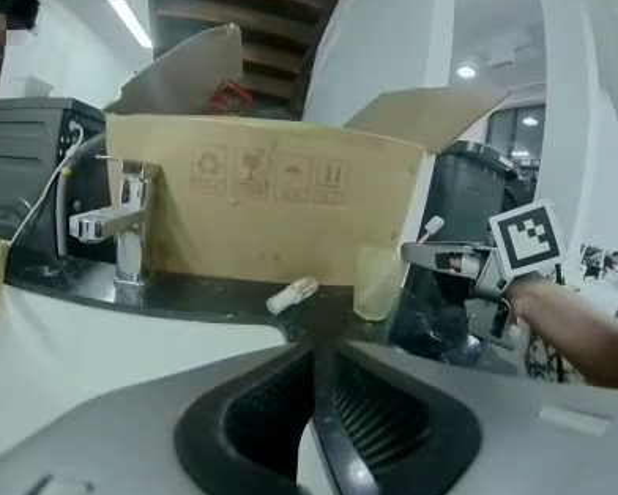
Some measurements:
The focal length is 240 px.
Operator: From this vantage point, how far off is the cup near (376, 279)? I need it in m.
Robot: 0.333 m or so.
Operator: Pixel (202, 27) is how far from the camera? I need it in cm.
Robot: Looks like 121.8 cm.
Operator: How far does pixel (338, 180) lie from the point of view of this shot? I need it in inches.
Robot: That's 13.7 in.
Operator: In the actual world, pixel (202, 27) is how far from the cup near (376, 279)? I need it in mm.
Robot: Straight line: 2021 mm.
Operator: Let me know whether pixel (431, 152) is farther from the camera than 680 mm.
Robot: no
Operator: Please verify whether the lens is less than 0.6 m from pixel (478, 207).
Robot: no
